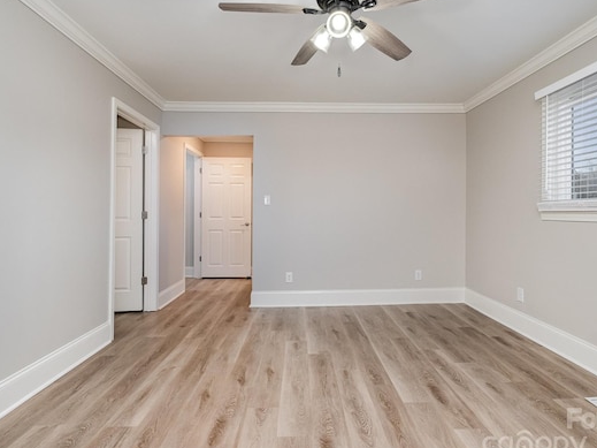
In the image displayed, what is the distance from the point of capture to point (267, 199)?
3880 mm

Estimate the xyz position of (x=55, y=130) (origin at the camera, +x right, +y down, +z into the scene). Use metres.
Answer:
(-1.62, -0.63, 2.24)

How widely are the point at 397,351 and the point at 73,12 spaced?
3362mm

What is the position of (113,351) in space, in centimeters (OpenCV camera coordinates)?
(-150, 105, 265)

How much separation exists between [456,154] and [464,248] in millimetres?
1177

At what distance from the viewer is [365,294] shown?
3838mm

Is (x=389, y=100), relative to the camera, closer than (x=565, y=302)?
No

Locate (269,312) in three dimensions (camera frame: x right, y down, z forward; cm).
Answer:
(-32, 103, 364)

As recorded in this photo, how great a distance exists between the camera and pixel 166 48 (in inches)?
104

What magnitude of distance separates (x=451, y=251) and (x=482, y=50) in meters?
2.26

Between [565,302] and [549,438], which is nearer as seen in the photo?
[549,438]

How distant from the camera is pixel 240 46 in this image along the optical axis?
256cm

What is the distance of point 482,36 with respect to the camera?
7.57 feet

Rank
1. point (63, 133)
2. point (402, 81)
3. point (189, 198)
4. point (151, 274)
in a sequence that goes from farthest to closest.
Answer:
point (189, 198), point (151, 274), point (402, 81), point (63, 133)

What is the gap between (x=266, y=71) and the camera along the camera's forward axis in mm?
2982

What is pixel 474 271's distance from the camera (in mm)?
3625

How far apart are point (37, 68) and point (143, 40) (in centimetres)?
77

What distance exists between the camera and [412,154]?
3863 millimetres

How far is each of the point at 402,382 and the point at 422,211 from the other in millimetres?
2373

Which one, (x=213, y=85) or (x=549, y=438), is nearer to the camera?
(x=549, y=438)

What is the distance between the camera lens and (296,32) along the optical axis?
2.34 meters

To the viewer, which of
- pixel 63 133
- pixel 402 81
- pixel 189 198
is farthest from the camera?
pixel 189 198

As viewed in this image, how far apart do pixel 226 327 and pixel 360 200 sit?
2117 mm
